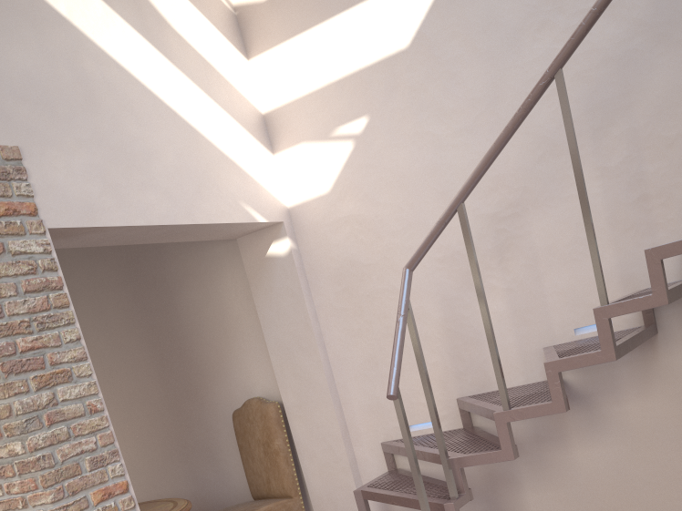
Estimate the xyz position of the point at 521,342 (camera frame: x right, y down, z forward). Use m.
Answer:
(1.02, 0.47, 4.71)

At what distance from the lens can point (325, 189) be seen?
533 cm

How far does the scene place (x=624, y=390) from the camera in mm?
4414

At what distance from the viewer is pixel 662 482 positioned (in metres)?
4.31

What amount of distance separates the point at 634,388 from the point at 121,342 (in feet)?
12.3

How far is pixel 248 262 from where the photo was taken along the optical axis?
5.55 metres

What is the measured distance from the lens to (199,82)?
509 cm

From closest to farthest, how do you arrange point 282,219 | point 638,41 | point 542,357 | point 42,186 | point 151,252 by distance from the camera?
point 42,186, point 638,41, point 542,357, point 282,219, point 151,252

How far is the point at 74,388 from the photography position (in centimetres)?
366

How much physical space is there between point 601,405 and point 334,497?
74.1 inches

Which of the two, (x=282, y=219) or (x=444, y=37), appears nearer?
(x=444, y=37)

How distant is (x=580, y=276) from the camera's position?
4531mm

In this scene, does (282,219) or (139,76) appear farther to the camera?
(282,219)

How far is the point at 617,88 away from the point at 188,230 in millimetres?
2353

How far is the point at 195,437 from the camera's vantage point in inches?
237

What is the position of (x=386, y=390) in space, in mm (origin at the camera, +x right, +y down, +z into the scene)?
(278, 820, 5182)

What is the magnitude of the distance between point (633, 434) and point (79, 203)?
3.03 m

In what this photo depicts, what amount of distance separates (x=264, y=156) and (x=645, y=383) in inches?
104

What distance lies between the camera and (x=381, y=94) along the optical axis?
201 inches

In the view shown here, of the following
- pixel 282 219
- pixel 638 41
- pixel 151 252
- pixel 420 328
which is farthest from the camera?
pixel 151 252

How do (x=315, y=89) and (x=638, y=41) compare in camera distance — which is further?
(x=315, y=89)

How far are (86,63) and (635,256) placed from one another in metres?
2.84

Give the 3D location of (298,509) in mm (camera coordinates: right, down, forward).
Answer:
(-298, 1654, 5347)
